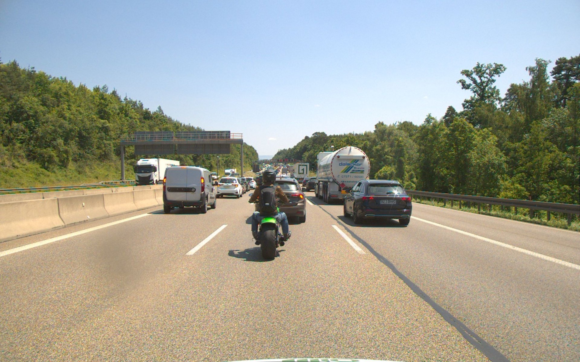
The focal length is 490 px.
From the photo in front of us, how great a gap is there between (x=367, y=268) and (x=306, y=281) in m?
1.61

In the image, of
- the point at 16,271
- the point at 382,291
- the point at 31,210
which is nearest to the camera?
the point at 382,291

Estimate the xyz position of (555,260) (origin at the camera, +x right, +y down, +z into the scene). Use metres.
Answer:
(4.94, 1.49, 9.24)

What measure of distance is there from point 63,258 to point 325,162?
25173 millimetres

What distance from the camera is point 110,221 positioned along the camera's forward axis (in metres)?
16.2

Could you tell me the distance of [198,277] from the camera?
24.4 ft

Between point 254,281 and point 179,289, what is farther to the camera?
point 254,281

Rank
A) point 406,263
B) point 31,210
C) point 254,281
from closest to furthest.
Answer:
point 254,281 < point 406,263 < point 31,210

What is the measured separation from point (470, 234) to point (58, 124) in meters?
74.0

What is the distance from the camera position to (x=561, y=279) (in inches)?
297

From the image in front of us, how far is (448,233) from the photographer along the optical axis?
45.9 ft

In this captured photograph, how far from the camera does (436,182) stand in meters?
67.9

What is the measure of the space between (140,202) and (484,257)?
52.7 feet

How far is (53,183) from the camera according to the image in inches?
2546

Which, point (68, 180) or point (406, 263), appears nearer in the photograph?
point (406, 263)

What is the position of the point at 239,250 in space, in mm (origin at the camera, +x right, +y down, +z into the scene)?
(-1131, 1420, 9962)

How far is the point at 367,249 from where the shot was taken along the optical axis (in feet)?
35.2

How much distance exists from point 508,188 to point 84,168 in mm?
64857

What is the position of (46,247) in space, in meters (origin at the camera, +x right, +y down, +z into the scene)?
(-5.34, 1.43, 10.50)

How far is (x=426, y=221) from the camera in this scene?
18.0m

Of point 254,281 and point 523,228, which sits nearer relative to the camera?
point 254,281

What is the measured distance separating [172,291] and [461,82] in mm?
77156

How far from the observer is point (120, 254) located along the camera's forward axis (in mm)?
9650
